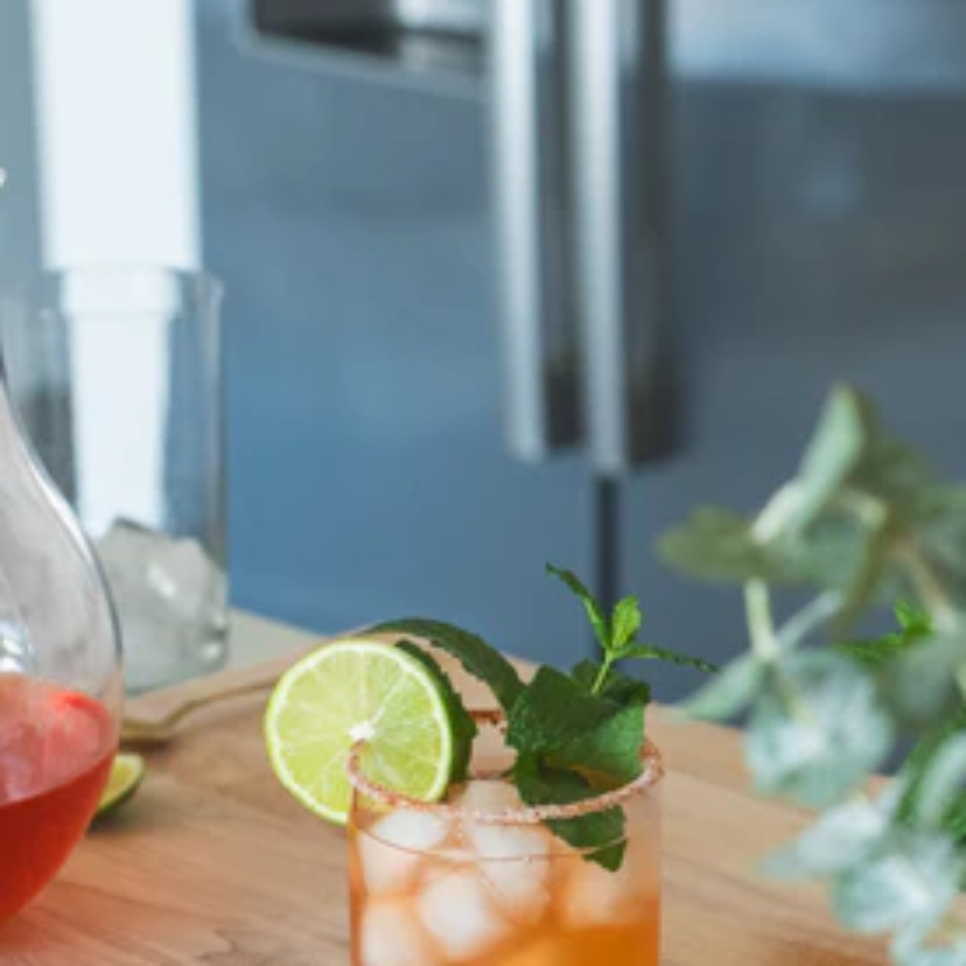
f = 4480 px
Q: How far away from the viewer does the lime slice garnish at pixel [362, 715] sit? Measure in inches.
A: 44.9
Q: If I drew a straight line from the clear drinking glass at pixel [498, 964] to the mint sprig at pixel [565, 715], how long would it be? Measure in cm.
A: 6.3
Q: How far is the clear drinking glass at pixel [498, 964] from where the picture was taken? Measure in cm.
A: 109.9
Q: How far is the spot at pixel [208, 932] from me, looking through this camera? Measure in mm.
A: 1233
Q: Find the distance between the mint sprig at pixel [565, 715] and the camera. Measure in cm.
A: 109.1
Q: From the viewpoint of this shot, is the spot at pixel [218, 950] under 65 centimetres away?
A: No.
